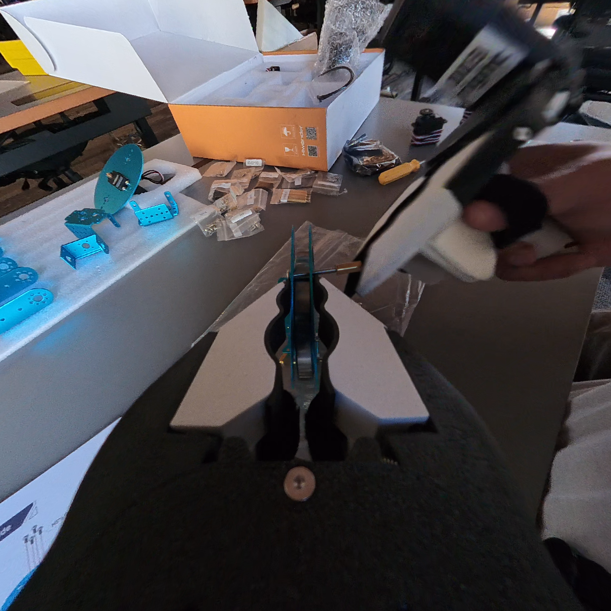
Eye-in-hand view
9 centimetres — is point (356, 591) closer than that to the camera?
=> Yes.
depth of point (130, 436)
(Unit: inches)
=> Around 2.4 inches.
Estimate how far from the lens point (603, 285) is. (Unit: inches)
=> Around 43.6 inches.
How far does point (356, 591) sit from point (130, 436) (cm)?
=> Around 5.6 centimetres.
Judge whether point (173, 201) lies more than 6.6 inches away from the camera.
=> Yes.
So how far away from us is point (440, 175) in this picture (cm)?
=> Around 13.6 centimetres.
